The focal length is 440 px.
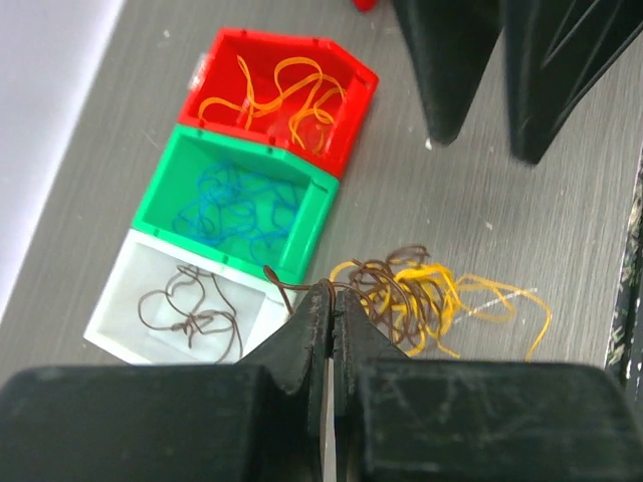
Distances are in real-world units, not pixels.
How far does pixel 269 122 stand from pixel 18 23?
0.361 m

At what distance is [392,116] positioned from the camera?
47.1cm

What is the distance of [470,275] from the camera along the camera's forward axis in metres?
0.405

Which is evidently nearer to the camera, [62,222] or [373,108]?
[373,108]

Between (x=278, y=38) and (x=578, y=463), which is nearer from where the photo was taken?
(x=578, y=463)

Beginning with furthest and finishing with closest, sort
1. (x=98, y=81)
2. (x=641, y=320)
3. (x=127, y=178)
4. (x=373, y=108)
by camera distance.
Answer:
(x=98, y=81)
(x=127, y=178)
(x=373, y=108)
(x=641, y=320)

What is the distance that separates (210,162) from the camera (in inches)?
20.05

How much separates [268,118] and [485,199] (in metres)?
0.267

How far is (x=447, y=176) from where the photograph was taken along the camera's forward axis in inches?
17.11

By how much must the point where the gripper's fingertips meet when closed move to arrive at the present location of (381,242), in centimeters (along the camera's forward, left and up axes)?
(29.3, -5.8, 1.7)

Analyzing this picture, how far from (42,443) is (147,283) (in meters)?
0.479

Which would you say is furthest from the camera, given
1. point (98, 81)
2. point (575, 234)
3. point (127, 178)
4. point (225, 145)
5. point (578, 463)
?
point (98, 81)

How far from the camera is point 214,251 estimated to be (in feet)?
1.351

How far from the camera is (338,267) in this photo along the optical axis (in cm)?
45.0

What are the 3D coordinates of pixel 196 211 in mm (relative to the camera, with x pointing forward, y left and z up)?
(515, 146, 35)

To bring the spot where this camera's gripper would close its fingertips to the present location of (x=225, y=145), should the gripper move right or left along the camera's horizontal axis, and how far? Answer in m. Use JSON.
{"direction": "left", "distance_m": 0.099}

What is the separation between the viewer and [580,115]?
1.326ft

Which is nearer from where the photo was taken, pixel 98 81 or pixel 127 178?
pixel 127 178

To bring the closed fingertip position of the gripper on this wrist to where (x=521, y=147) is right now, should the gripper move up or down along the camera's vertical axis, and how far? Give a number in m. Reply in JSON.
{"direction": "up", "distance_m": 0.054}

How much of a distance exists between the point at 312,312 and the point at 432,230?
33.1 centimetres

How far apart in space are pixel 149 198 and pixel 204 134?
0.088 m

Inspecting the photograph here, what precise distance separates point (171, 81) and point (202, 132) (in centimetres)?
19.4

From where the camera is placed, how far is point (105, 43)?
0.662 m

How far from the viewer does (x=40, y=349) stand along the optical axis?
564mm

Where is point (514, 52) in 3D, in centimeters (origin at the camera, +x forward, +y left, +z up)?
(14.7, -6.7, 6.5)

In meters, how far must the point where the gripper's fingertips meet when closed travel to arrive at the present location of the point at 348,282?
0.295

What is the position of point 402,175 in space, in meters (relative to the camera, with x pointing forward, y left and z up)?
(0.452, -0.085, 0.069)
